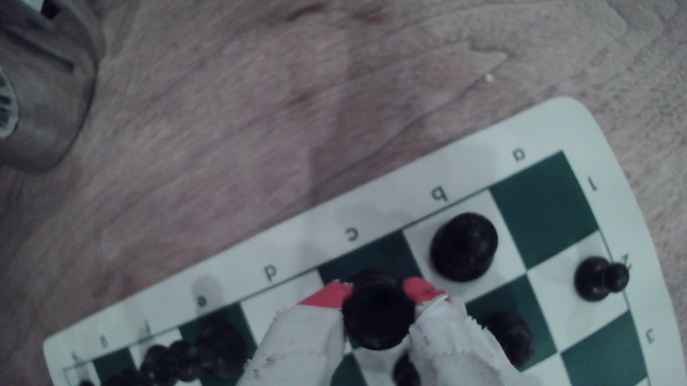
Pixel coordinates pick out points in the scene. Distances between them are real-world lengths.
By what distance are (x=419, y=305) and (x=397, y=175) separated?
0.08 metres

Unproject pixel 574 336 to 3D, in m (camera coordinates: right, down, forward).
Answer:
(0.086, 0.055, 0.152)

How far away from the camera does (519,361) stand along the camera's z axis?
0.13m

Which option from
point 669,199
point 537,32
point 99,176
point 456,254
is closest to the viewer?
point 456,254

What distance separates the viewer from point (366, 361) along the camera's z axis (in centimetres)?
16.6

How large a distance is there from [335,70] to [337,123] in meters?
0.03

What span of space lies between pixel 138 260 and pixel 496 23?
0.21 meters

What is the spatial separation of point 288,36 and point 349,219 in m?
0.10

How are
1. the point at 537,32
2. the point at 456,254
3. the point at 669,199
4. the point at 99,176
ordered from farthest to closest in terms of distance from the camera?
1. the point at 99,176
2. the point at 537,32
3. the point at 669,199
4. the point at 456,254

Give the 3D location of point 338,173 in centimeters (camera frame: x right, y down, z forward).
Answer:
(-0.9, -1.2, 18.4)

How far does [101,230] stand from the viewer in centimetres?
20.3

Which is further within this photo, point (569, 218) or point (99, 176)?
point (99, 176)

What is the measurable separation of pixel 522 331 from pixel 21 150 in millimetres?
278

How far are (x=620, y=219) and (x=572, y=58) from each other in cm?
7.8

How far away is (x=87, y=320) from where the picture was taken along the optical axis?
194 mm

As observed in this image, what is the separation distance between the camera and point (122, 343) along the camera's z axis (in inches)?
7.38

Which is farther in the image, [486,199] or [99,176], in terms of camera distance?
[99,176]

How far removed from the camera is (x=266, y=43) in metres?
0.20

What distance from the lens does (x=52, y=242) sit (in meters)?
0.21

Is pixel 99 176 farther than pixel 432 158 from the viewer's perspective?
Yes

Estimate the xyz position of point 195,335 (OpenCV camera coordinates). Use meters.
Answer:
(-0.075, 0.061, 0.181)

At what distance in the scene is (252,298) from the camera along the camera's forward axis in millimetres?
180

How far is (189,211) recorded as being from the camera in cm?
19.4
